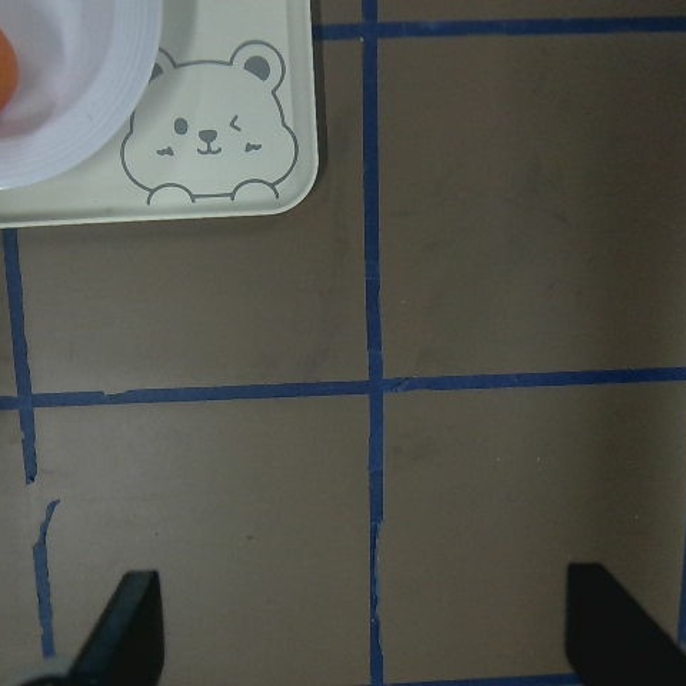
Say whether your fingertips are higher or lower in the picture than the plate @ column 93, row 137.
lower
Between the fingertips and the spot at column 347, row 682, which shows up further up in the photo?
the fingertips
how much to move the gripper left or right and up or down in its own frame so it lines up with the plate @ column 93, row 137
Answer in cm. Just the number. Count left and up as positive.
15.2, 15.9
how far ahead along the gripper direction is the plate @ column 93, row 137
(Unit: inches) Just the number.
11.2
